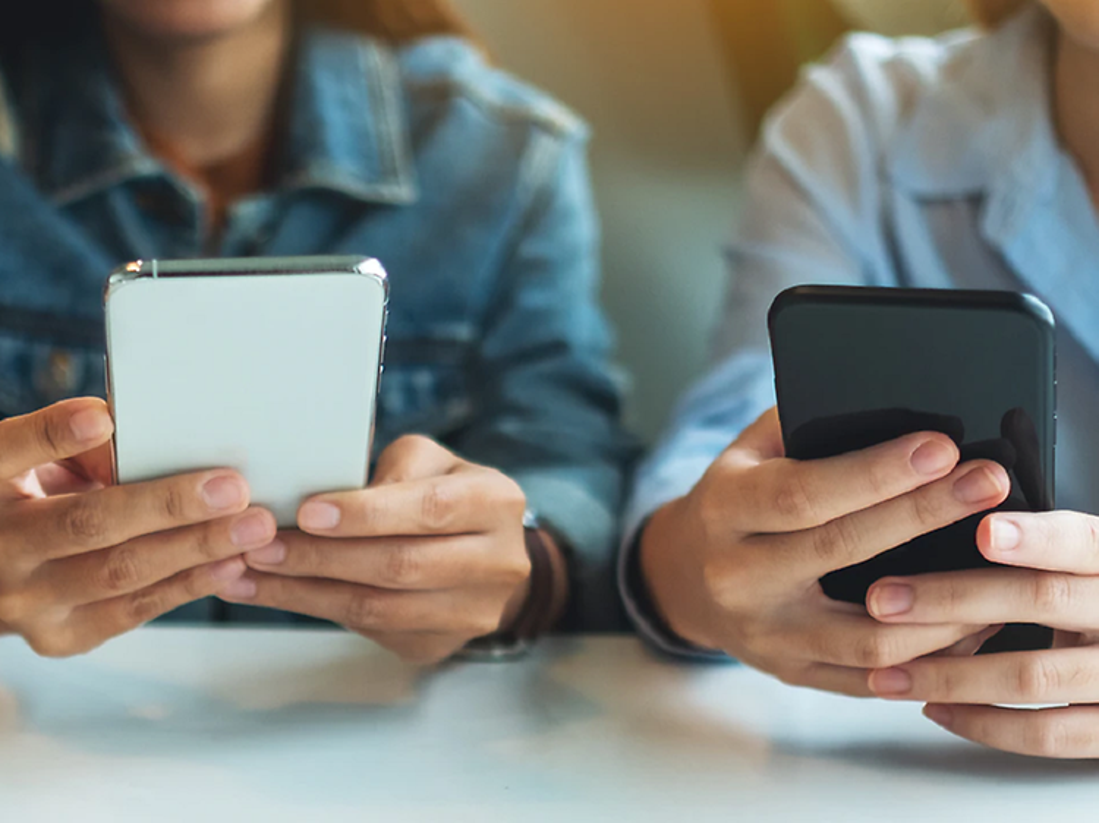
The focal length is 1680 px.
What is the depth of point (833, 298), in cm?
43.8
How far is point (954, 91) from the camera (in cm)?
62.4
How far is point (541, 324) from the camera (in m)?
0.67
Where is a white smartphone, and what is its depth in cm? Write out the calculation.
Pixel: (248, 372)
Endpoints: (107, 363), (380, 378)
Size in pixels = sqrt((380 - 107)**2 + (378 - 363)**2) = 273 px
Real size ~ 7.4 cm
Depth = focal length * real size / size in pixels = 1680 * 7.4 / 273 = 45.5 cm
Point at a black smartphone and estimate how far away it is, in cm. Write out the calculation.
Pixel: (920, 391)
Endpoints: (821, 286), (1049, 640)
Size in pixels = sqrt((1049 - 821)**2 + (640 - 286)**2) = 421 px
Real size ~ 11.1 cm
Depth = focal length * real size / size in pixels = 1680 * 11.1 / 421 = 44.3 cm
